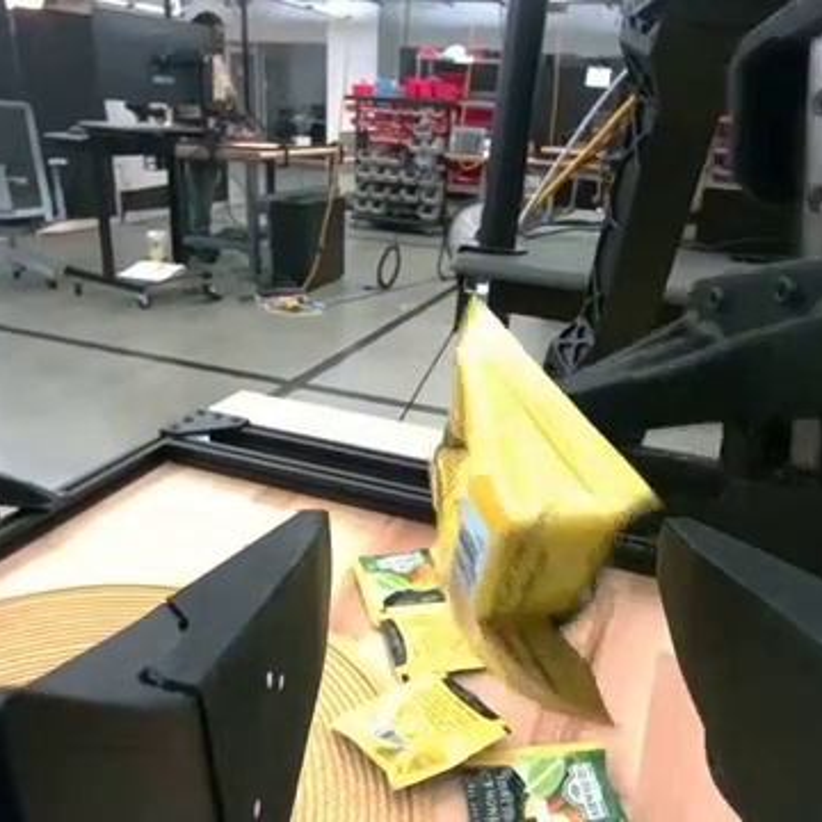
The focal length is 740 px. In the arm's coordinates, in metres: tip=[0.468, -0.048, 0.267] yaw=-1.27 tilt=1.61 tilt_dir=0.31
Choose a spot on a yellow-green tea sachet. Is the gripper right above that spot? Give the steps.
Yellow-green tea sachet: pixel (418, 729)
Where the gripper would land: (506, 546)
Error right in the image ≈ 0.005 m (as if seen from straight overhead; perspective puts the point's pixel left of the landing spot)
Error up in the image ≈ 0.222 m (as if seen from straight overhead; perspective puts the point's pixel below the landing spot)
Image right, in the arm's axes = (cos(yaw), sin(yaw)) = (cos(-1.27), sin(-1.27)) = (0.296, -0.955)
Image up, in the arm's axes = (-sin(yaw), cos(yaw)) = (0.955, 0.296)
Move = error right × image right + error up × image up = 0.005 × (0.296, -0.955) + 0.222 × (0.955, 0.296) = (0.213, 0.061) m
Goal = tip + move = (0.468, -0.048) + (0.213, 0.061) = (0.681, 0.013) m
Distance to move = √(0.213² + 0.061²) = 0.222 m
Lined up (within 0.02 m)? 0.222 ≥ 0.02, so no
